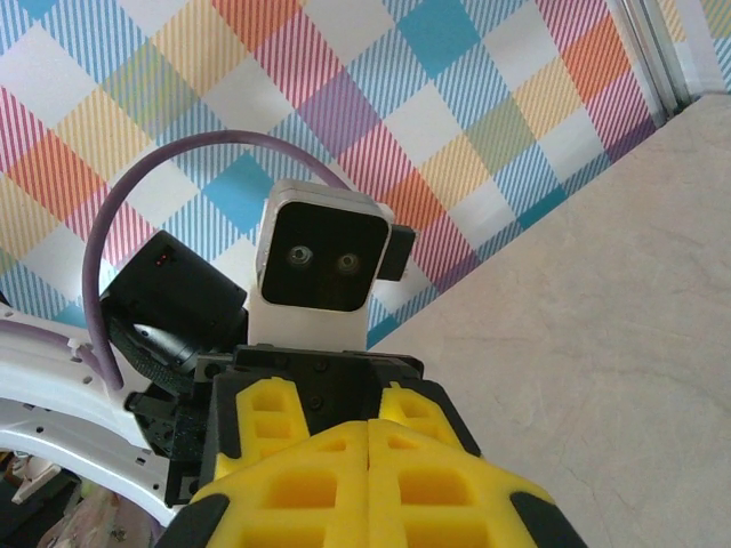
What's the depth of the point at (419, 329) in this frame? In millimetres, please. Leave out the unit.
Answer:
663
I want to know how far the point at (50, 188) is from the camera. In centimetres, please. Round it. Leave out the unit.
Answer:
60
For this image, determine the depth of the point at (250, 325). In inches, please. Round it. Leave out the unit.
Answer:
7
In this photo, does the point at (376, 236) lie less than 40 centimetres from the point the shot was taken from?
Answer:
yep
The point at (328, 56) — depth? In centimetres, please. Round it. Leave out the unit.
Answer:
60
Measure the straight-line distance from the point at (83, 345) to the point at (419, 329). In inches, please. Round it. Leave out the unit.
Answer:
18
